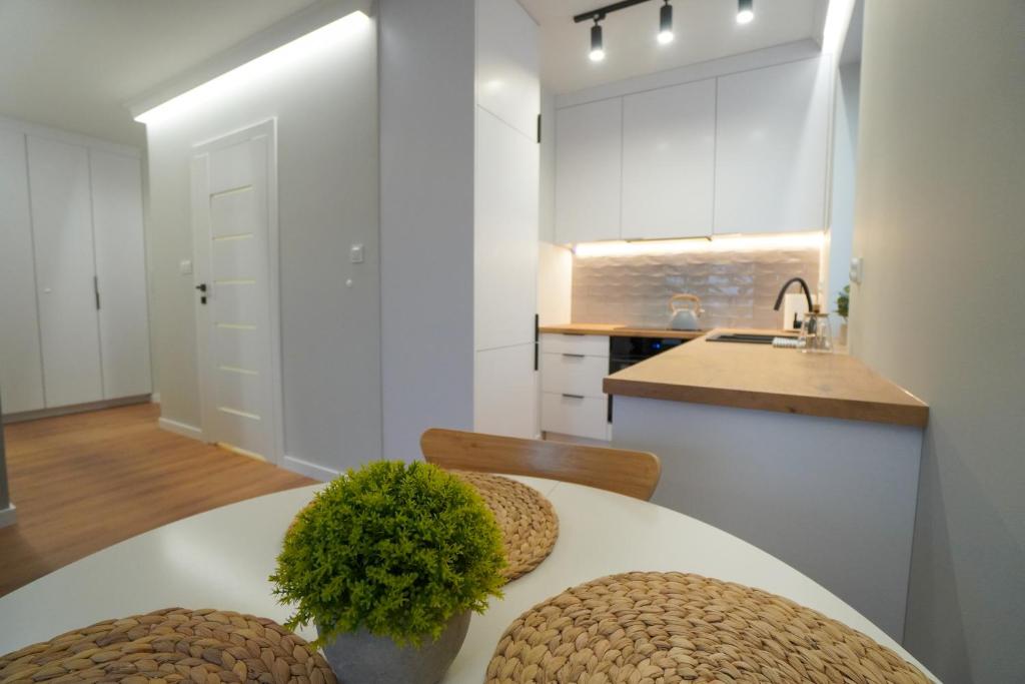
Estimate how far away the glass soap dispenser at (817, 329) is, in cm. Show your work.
Endpoints: (814, 308), (814, 350)
Real size ≈ 16.7 cm
Size in the image = 350 - 308 = 42 px
Focal length ≈ 470 px
Distance from the camera = focal length × real size / size in the image = 470 × 16.7 / 42 = 186.9 cm
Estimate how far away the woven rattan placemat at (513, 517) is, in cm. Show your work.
Endpoints: (457, 470), (509, 582)
Real size ≈ 18.1 cm
Size in the image = √((509 - 457)² + (582 - 470)²) = 123 px
Distance from the camera = focal length × real size / size in the image = 470 × 18.1 / 123 = 69.2 cm
